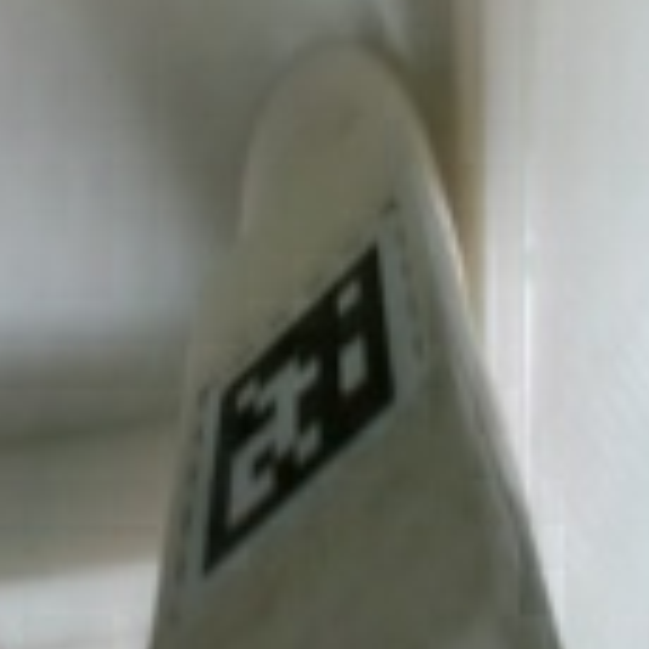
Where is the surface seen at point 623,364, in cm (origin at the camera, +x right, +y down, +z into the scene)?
(4.3, 0.3, 12.9)

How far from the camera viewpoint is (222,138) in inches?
5.79

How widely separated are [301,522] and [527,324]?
0.192 ft

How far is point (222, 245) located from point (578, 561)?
0.064 m

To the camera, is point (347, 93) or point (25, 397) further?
point (25, 397)

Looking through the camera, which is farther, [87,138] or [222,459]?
[87,138]

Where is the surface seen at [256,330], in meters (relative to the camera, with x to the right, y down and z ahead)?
(-0.008, 0.000, 0.106)

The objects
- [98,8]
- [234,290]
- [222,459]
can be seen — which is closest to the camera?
[222,459]

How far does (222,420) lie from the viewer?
98 mm

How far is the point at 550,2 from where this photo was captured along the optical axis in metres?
0.116

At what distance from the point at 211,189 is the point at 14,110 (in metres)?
0.033

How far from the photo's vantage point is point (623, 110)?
0.394ft

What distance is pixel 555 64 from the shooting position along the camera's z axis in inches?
4.66

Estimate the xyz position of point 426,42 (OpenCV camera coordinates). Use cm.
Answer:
(1.7, -2.6, 14.4)

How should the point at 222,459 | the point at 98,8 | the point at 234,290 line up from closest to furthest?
the point at 222,459, the point at 234,290, the point at 98,8

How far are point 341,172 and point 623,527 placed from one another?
5.4 centimetres

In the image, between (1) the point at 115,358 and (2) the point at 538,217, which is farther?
(1) the point at 115,358

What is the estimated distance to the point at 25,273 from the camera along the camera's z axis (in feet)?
0.497

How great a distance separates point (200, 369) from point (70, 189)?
1.96 inches

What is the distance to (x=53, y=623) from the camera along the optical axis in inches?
5.43

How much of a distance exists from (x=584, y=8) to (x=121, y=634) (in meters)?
0.085

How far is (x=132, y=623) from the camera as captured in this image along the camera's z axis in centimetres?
13.8

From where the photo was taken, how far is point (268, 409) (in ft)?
0.307
